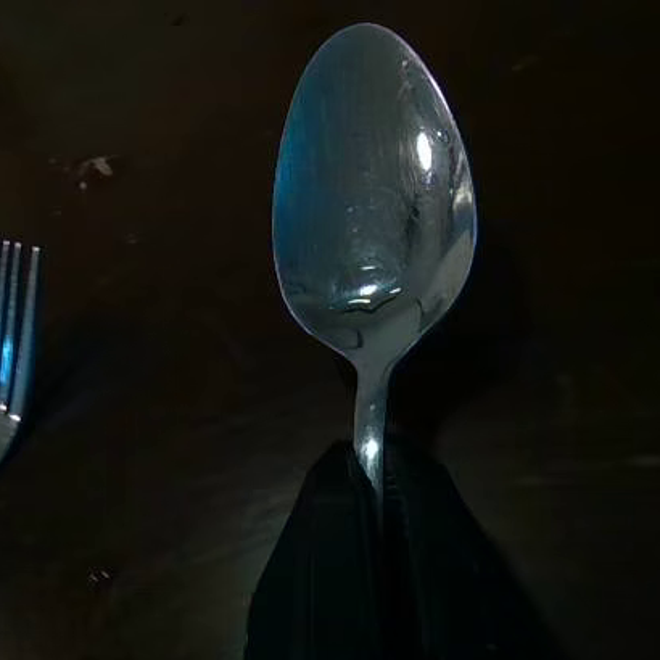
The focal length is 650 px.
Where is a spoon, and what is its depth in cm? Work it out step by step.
Position in the image: (374, 193)
Opposite edges: (274, 261), (470, 261)
Size in the image = 470 - 274 = 196 px
True size ≈ 3.8 cm
Distance from the camera = focal length * true size / size in the image = 650 * 3.8 / 196 = 12.6 cm
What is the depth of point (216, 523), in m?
0.13
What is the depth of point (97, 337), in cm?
15.7
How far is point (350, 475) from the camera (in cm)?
9.1
